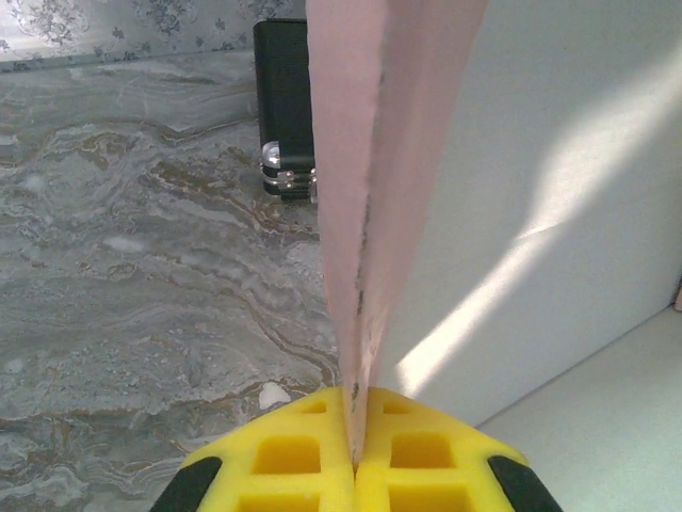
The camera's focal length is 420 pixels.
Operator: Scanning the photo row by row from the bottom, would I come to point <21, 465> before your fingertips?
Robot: Yes.
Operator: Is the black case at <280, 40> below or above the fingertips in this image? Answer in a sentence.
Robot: In the image, the black case at <280, 40> is above the fingertips.
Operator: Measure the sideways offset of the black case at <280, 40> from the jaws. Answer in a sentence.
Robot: The left/right gap between the gripper fingers and the black case at <280, 40> measures 71 millimeters to the left.
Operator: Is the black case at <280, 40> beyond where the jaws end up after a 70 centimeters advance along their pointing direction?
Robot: no
